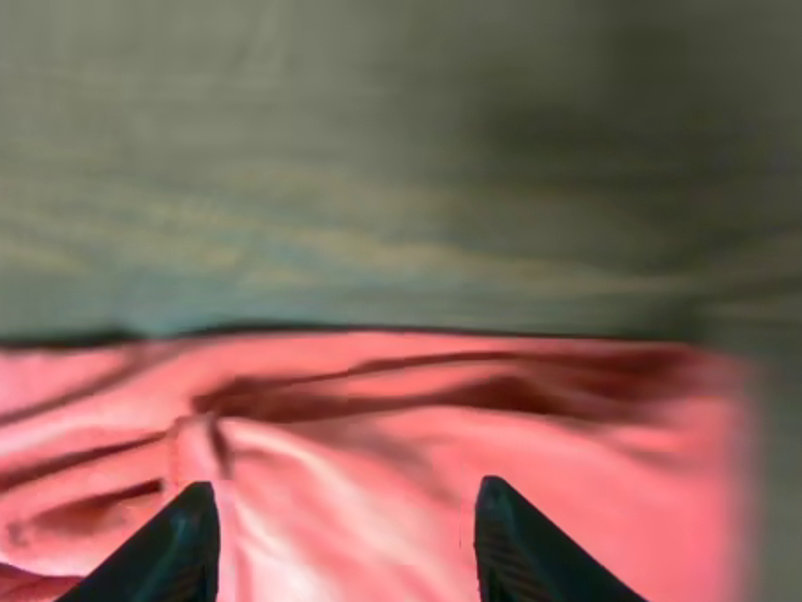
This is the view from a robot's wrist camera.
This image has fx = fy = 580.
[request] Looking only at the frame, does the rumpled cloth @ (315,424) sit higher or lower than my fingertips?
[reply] Higher.
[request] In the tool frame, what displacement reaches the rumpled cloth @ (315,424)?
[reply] 0.5 in to the left, 2.7 in down, 5.0 in forward.
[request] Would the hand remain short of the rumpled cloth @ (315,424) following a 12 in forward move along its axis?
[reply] Nope.
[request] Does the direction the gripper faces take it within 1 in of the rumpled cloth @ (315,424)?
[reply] Nope.
